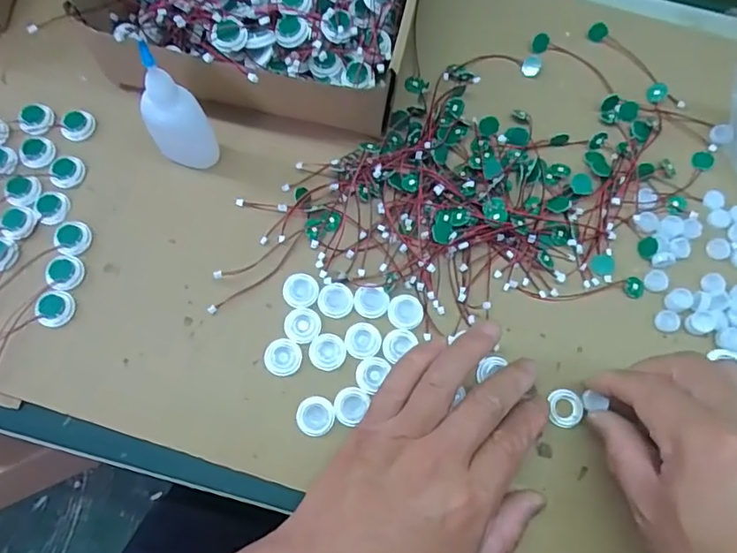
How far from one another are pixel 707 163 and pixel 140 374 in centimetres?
41.5

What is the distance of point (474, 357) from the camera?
0.303m

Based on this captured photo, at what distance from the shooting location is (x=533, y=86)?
41.8cm

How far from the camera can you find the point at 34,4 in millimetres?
417

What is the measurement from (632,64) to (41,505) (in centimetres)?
111.3

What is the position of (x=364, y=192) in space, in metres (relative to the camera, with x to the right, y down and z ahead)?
(-0.003, -0.057, 0.371)

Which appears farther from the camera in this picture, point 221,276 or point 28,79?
point 28,79

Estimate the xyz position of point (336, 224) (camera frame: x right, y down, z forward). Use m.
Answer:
(-0.022, -0.035, 0.369)

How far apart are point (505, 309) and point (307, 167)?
0.540 ft

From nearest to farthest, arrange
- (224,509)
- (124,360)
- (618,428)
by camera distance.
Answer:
1. (618,428)
2. (124,360)
3. (224,509)

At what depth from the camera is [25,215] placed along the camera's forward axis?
36.1 centimetres

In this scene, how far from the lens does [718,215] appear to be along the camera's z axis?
15.04 inches

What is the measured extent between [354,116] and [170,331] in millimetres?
190

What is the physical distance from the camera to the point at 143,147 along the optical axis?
1.254 ft

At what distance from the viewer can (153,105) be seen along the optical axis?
0.324m

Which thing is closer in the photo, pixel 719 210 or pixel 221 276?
pixel 221 276

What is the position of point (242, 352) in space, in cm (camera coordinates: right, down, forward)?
(-7.9, 4.8, 34.5)

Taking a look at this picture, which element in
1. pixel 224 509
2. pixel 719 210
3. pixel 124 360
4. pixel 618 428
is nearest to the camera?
pixel 618 428

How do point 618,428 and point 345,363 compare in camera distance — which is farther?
point 345,363

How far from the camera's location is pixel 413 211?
0.371 m

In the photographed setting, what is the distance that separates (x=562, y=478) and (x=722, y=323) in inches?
5.77

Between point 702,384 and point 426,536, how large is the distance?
16.1 centimetres

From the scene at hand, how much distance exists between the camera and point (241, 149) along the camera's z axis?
1.251 ft
